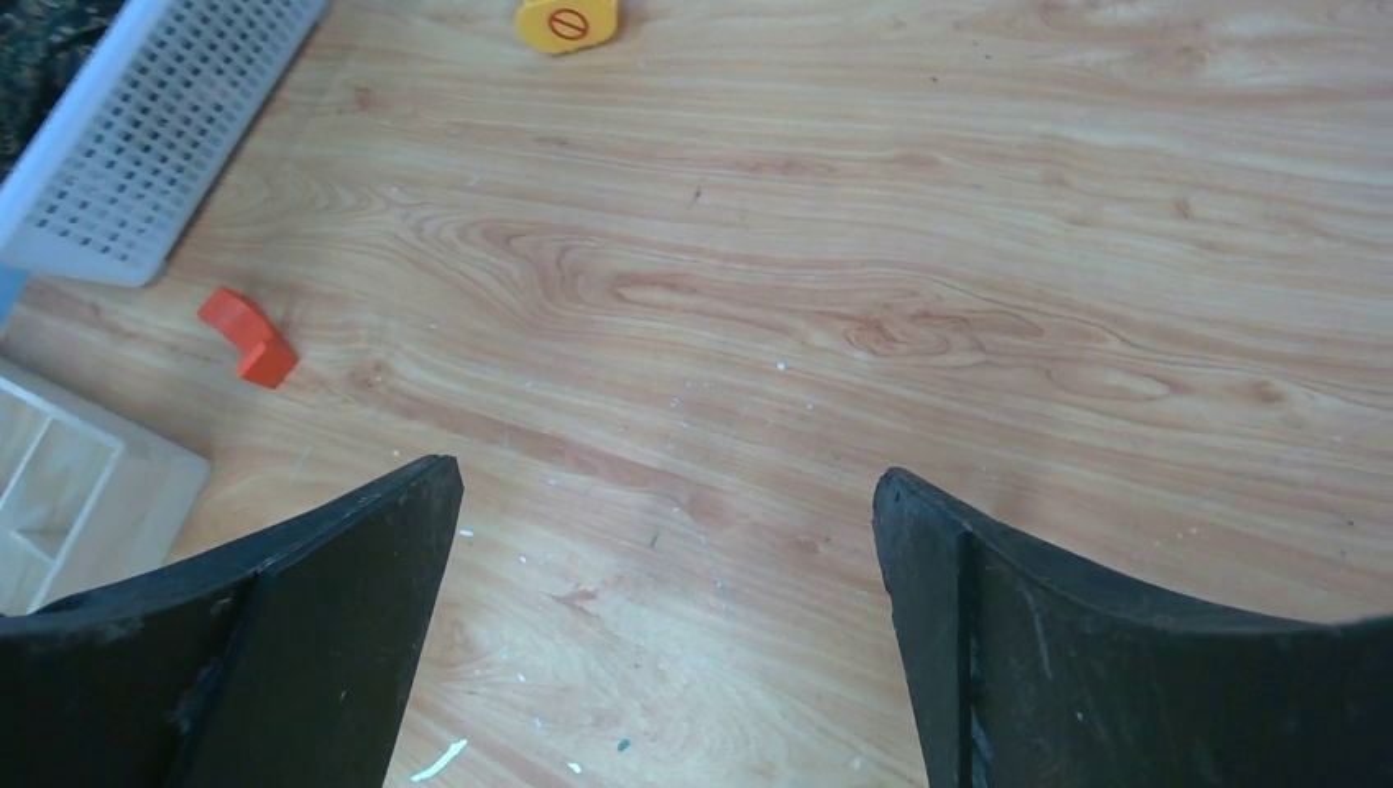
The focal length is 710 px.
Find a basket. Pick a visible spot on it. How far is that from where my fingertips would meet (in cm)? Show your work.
Where the fingertips would meet: at (661, 475), depth ≈ 14.9 cm
Basket: at (128, 151), depth ≈ 46.0 cm
Ahead = object depth - fingertip depth = 46.0 - 14.9 = 31.1 cm
Right of the fingertips ≈ -36.4 cm
Down from the fingertips ≈ -17.5 cm
Straight-line distance = √(ahead² + right² + down²) = √(31.1² + (-36.4)² + (-17.5)²) = 51.0 cm
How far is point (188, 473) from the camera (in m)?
0.430
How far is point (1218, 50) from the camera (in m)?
0.307
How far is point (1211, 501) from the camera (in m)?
0.257
